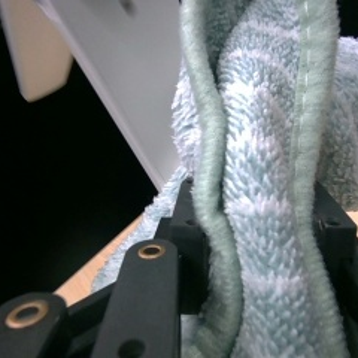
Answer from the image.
Measured in 3D, the distance from the cloth at 269,170 to the surface at 72,263 is 122 cm.
From the viewpoint of this photo, the surface at 72,263 is 119 cm away.
In this image, the depth of the cloth at 269,170 is roughly 7 cm.
